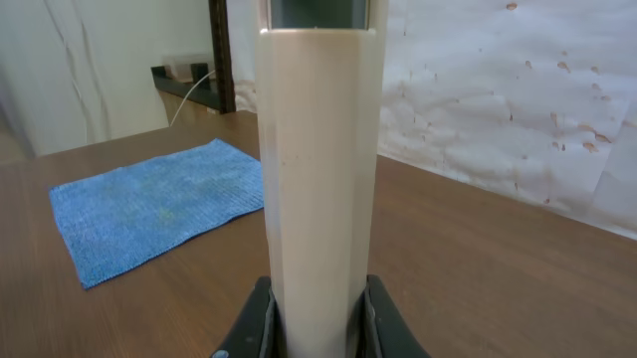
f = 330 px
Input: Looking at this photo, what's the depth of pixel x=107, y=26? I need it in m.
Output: 1.435 m
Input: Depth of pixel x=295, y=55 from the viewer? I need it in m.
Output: 0.054 m
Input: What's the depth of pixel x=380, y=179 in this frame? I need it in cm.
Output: 53.2 cm
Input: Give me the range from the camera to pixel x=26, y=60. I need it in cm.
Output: 129.0 cm
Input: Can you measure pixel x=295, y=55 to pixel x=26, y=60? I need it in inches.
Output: 68.9 in
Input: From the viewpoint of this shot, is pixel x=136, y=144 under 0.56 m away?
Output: no
